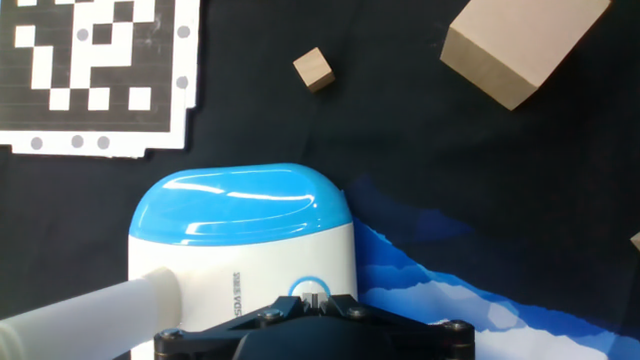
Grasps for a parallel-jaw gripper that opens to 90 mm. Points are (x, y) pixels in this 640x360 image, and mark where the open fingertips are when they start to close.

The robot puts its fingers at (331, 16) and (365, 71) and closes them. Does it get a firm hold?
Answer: No

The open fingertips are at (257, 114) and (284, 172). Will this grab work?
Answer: No

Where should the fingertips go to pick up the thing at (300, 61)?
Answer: [[290, 88], [341, 57]]

